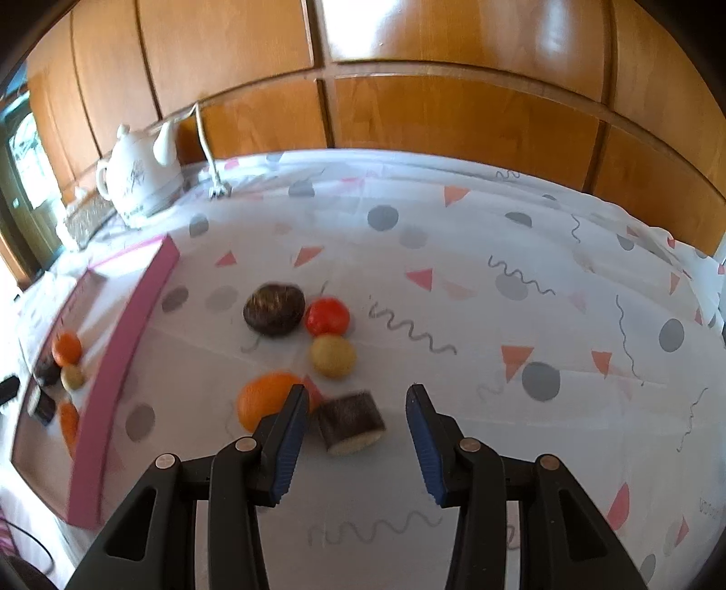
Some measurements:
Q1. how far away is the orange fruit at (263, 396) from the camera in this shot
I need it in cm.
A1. 12.9 centimeters

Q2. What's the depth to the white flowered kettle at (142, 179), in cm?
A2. 32.1 centimeters

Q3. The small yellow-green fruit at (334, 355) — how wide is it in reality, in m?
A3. 0.028 meters

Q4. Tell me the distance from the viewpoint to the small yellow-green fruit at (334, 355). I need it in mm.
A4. 157 millimeters

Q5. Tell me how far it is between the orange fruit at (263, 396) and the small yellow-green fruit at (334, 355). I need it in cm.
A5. 4.7 centimeters

